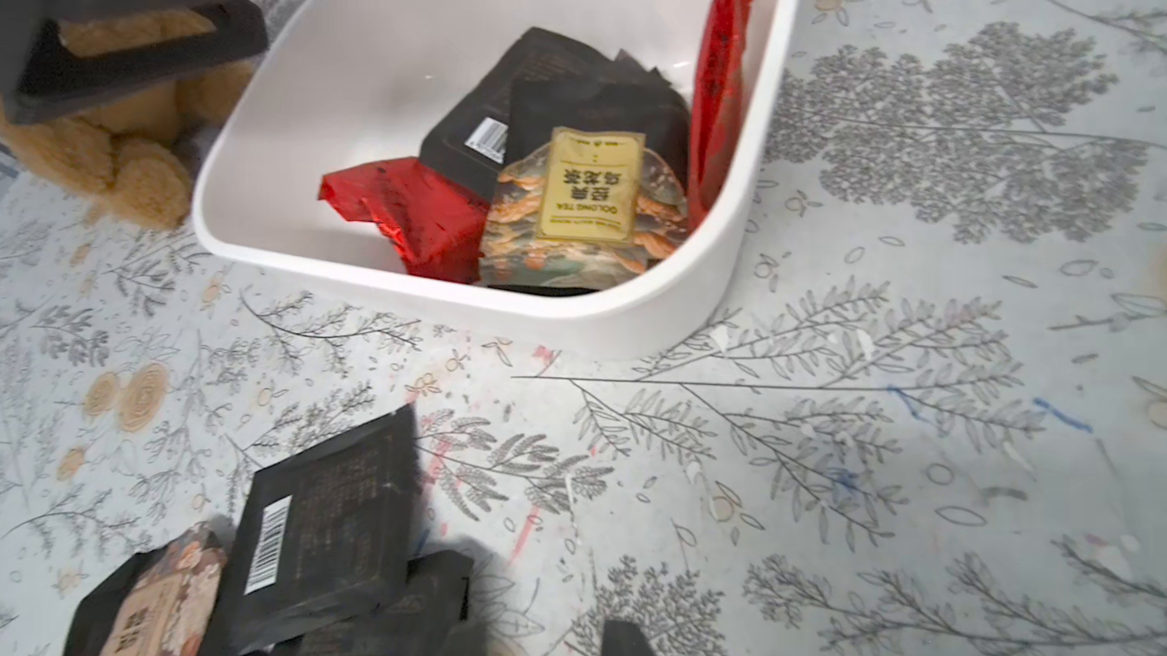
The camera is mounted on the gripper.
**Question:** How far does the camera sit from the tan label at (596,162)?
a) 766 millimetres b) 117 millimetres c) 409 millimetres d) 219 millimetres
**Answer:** d)

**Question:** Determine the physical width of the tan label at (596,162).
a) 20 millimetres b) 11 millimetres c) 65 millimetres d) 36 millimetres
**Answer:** d)

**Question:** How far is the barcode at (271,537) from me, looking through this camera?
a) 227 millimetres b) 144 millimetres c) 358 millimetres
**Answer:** a)

